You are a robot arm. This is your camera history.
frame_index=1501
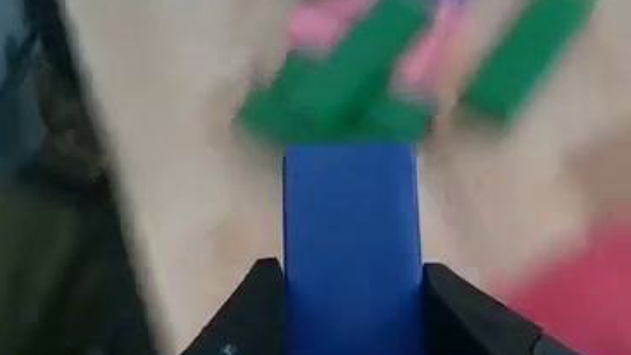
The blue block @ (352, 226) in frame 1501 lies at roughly 9.5 cm from the camera.
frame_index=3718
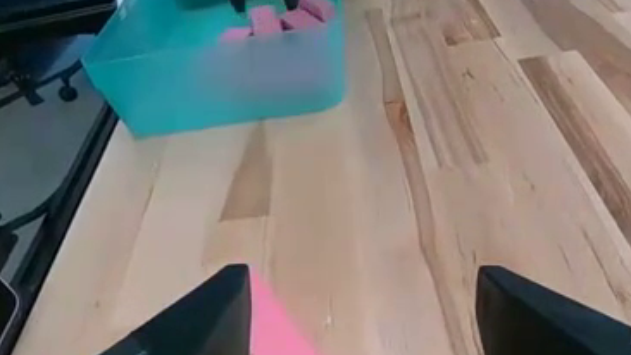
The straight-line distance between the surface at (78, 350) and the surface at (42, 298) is 5.2 cm.
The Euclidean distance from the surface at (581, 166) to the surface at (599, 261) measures 7.2 cm.
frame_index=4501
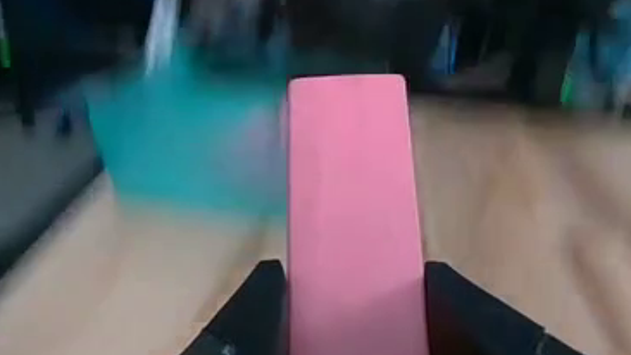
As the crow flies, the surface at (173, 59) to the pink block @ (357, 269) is 41.7 cm.
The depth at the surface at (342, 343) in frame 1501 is 8.8 cm.
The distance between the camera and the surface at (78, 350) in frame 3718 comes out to 28.0 cm.
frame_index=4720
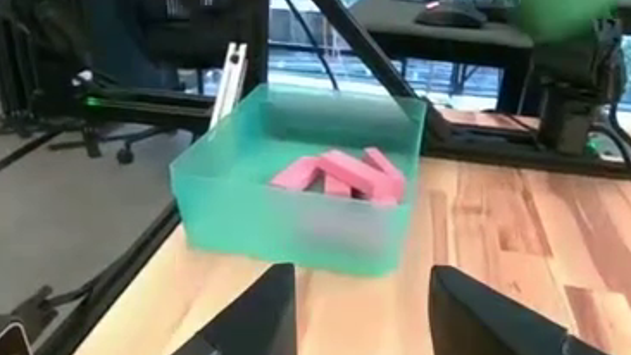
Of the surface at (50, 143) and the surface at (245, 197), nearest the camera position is the surface at (245, 197).
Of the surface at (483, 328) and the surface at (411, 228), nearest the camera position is the surface at (483, 328).
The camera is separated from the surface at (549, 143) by 63.1 cm.
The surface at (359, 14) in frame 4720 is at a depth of 107.6 cm.
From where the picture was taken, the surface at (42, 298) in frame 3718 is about 31.4 cm away.
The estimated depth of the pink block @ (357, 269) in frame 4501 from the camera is 9.5 cm.
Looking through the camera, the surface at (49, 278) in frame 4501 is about 29.7 cm away.
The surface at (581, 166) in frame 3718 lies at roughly 31.4 cm from the camera.
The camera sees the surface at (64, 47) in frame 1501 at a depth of 33.5 cm.
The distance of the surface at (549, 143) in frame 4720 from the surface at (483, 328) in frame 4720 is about 60.5 cm.
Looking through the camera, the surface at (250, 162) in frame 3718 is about 37.8 cm away.
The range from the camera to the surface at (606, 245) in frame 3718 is 26.8 cm.
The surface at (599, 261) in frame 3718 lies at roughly 26.1 cm from the camera.
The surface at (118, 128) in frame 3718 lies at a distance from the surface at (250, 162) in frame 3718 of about 13.6 cm.
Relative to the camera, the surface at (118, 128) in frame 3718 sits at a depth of 44.7 cm.
